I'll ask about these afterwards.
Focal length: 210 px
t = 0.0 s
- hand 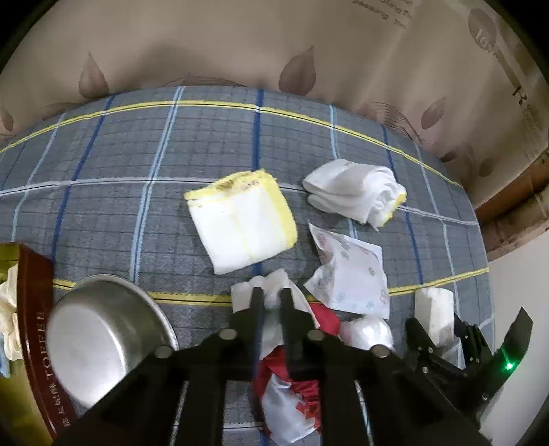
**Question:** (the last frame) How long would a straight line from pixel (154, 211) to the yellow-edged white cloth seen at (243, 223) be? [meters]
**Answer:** About 0.085 m.

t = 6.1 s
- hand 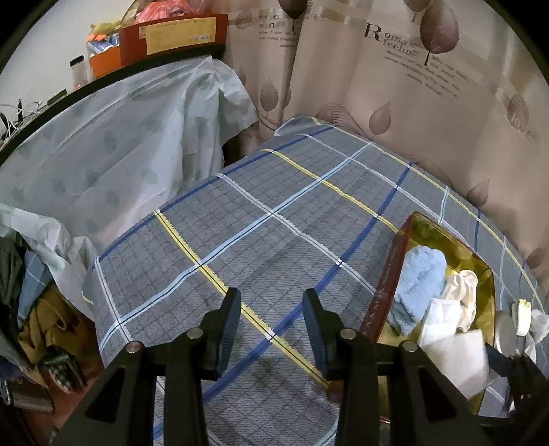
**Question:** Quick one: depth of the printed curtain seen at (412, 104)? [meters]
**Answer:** About 0.304 m from the camera.

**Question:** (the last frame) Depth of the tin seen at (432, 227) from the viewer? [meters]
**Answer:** Its depth is about 0.221 m.

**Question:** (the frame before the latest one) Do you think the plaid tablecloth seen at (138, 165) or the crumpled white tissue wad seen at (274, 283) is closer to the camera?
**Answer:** That's the crumpled white tissue wad.

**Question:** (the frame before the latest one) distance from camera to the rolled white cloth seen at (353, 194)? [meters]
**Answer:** 0.153 m, roughly.

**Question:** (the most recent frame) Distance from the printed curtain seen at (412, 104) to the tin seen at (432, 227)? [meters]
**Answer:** ~0.294 m

